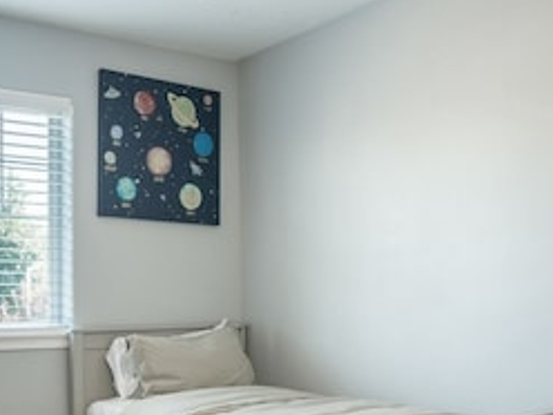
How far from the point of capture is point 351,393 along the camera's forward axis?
12.8 feet

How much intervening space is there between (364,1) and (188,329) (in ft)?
6.45

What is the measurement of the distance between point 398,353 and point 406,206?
71 centimetres

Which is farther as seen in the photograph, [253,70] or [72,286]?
[253,70]

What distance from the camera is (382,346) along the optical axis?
12.4 feet

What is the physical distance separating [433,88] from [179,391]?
1884mm

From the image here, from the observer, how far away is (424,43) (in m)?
3.73

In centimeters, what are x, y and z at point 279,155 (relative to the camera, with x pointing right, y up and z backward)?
(0, 29, -445)

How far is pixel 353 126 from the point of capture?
4045 mm

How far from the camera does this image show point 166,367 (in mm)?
3662

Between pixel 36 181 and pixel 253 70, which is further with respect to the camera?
pixel 253 70

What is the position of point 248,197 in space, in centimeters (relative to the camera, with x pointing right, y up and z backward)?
(-19, 5, -463)

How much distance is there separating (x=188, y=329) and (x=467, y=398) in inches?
62.4

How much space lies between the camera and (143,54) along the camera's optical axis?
430cm

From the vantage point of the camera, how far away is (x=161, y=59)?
173 inches

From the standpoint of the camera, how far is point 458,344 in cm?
347

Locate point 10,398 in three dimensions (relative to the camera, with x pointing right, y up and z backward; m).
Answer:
(-1.35, -0.96, -3.52)

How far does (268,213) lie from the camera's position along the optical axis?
4483 mm

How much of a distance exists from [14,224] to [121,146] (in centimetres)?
76

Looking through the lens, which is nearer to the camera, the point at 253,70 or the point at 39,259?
the point at 39,259

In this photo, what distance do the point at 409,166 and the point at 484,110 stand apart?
44cm
